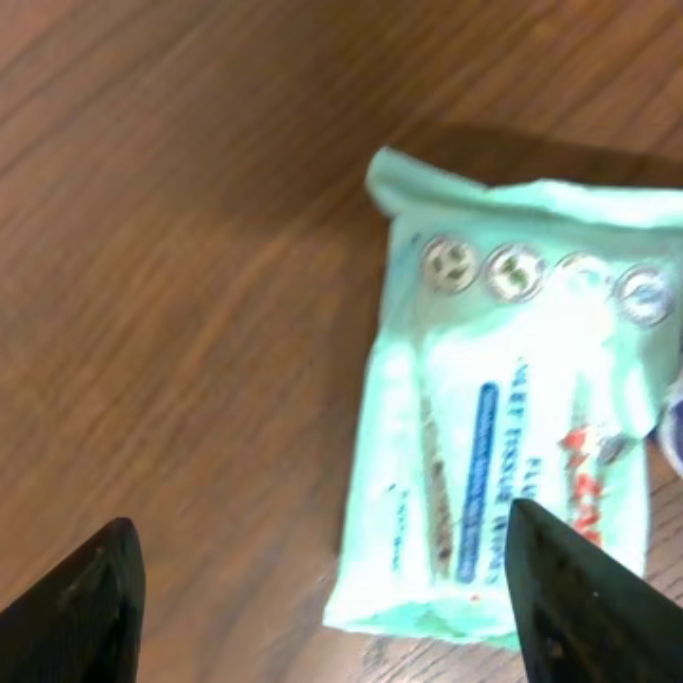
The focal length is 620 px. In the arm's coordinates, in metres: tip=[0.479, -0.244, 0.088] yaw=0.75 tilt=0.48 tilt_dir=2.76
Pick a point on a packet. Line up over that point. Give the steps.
Packet: pixel (522, 363)
Spot straight below the gripper: (364, 475)
Error right in the picture ~ 0.039 m
Error up in the picture ~ 0.030 m
Picture right, in the arm's axes = (cos(yaw), sin(yaw)) = (cos(0.75), sin(0.75)) = (0.732, 0.682)
Picture up, in the arm's axes = (-sin(yaw), cos(yaw)) = (-0.682, 0.732)
Move = error right * picture right + error up * picture up = 0.039 * (0.732, 0.682) + 0.030 * (-0.682, 0.732) = (0.008, 0.049) m
Goal = tip + move = (0.479, -0.244) + (0.008, 0.049) = (0.487, -0.195) m
Distance to move = sqrt(0.008**2 + 0.049**2) = 0.050 m
Lined up already (within 0.02 m)? 0.050 >= 0.02, so no
